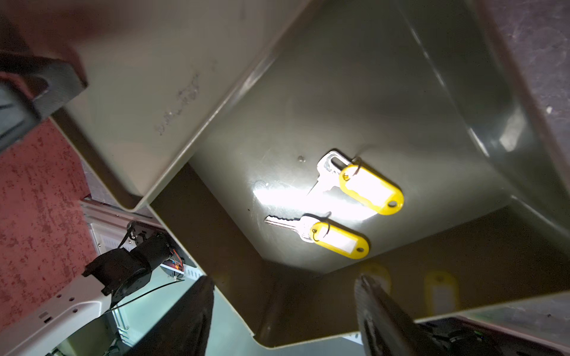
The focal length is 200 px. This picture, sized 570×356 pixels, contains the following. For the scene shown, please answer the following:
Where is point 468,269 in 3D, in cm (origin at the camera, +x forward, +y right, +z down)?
(11.2, 10.5, 5.0)

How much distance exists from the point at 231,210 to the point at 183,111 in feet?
0.362

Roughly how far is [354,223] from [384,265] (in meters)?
0.036

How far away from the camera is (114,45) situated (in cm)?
10.7

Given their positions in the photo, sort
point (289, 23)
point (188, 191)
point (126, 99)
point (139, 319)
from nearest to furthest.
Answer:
point (289, 23) < point (126, 99) < point (188, 191) < point (139, 319)

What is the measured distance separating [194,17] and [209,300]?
0.121 m

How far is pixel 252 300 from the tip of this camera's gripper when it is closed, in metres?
0.096

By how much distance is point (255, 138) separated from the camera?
6.34 inches

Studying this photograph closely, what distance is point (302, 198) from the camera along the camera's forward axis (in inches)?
6.58

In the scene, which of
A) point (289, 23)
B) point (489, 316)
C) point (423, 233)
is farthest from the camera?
point (489, 316)

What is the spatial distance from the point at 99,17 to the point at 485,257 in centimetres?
24.1

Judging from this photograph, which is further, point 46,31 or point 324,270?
point 324,270

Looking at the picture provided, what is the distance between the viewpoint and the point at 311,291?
0.597 feet

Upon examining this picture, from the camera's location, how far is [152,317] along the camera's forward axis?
2.033 feet

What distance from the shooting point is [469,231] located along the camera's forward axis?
129mm

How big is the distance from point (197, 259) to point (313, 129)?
4.95 inches

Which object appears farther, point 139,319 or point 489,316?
point 139,319

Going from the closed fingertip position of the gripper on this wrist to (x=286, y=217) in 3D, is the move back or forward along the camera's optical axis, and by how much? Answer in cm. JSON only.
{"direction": "forward", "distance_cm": 8.4}

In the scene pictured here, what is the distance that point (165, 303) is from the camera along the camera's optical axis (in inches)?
22.22

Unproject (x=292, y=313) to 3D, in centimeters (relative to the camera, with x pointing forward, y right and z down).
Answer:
(17.6, 1.0, 11.4)

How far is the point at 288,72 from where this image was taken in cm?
13.7

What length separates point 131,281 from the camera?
376mm

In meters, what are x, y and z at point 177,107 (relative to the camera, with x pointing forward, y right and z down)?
(0.105, -0.055, -0.033)

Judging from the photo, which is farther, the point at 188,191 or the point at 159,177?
the point at 188,191

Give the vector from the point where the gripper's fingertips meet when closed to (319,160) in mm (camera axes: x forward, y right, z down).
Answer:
(56, 28, -61)

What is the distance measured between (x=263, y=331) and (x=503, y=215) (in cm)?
18.5

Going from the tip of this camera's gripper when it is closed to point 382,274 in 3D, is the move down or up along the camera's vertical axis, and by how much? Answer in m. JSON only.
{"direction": "down", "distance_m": 0.018}
